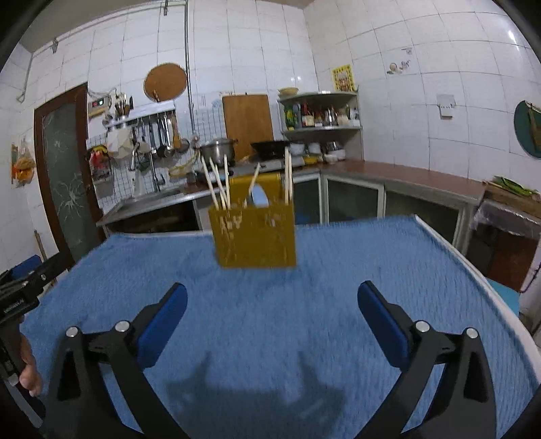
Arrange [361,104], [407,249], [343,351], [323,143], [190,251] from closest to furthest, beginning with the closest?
1. [343,351]
2. [407,249]
3. [190,251]
4. [361,104]
5. [323,143]

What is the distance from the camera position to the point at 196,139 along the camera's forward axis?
1443mm

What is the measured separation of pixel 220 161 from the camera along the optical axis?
1308 millimetres

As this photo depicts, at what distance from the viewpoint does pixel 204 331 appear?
0.256 m

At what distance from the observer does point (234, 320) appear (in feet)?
0.906

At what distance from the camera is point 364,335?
221 millimetres

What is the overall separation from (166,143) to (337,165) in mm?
1310

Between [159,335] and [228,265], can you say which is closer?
[159,335]

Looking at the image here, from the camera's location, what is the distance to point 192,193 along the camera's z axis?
111.6cm

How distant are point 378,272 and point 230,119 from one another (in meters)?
1.664

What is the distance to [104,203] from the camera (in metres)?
1.306

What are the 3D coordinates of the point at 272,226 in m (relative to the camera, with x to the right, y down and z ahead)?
(0.002, 0.008, 0.360)

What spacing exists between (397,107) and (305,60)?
116.4 cm

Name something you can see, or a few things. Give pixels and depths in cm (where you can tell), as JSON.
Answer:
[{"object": "towel", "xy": [372, 270], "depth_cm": 34.2}, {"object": "pale blue spoon", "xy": [259, 198], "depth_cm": 40.2}, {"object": "chopsticks", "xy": [228, 183]}, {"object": "holder", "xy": [255, 236], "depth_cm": 37.0}]

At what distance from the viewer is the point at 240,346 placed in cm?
23.2

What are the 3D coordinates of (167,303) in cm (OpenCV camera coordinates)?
(-4.8, 3.8, 8.4)

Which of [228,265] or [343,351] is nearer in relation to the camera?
[343,351]

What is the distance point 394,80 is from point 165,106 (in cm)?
178.9
